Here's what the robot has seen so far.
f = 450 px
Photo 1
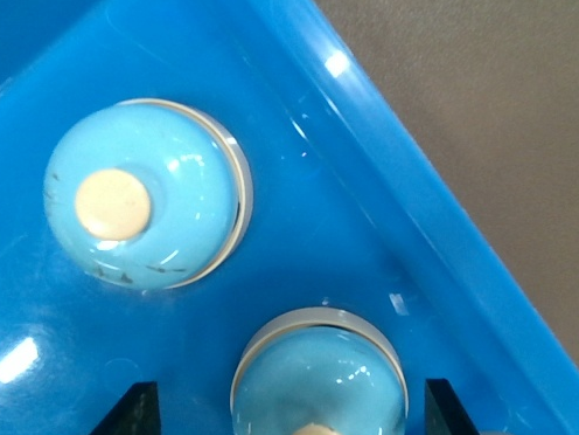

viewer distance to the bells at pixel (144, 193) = 12.8 centimeters
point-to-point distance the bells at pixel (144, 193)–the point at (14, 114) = 7.9 centimeters
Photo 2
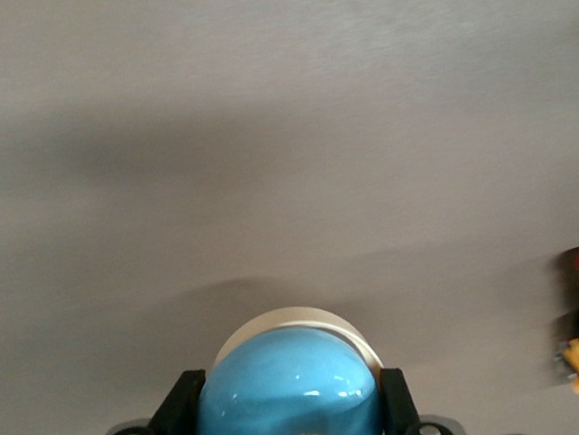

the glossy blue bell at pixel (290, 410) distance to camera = 12.1 centimeters
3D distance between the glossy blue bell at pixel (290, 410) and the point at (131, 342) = 11.7 centimeters
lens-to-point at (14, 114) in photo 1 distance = 17.0 centimeters
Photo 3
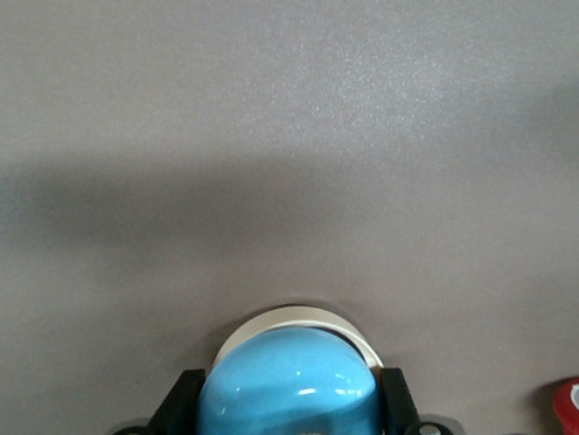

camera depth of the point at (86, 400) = 16.1 centimeters
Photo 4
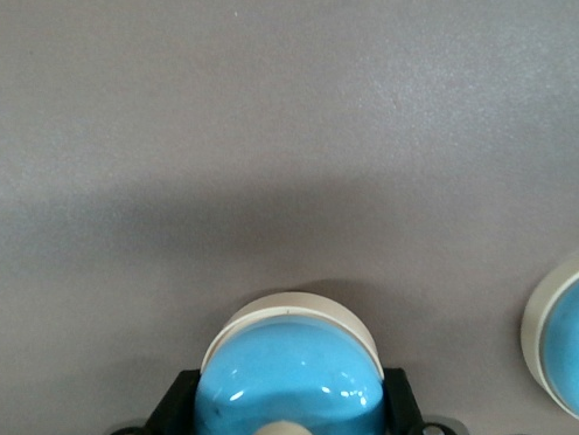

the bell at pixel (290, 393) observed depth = 11.9 centimeters
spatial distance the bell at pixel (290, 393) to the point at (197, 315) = 6.7 centimeters
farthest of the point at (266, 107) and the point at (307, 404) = the point at (266, 107)
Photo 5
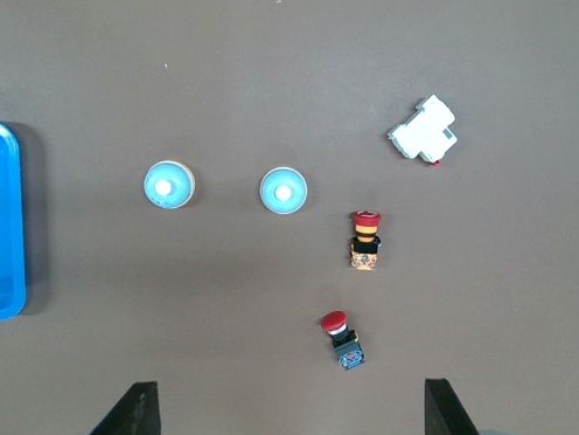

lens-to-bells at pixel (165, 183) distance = 58.5 centimeters
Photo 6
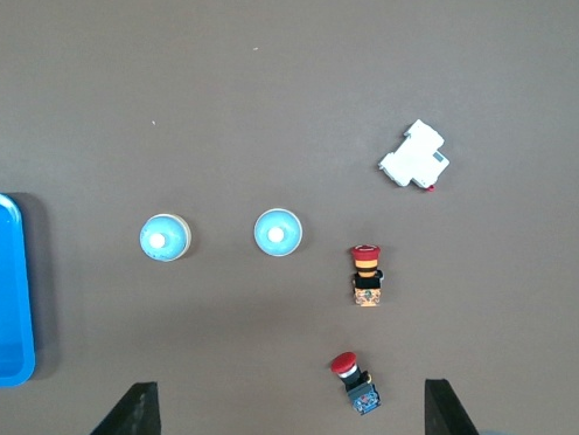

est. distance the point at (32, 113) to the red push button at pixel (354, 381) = 56.8 centimeters
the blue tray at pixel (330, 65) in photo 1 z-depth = 13.1 centimeters
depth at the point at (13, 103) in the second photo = 18.2 centimeters
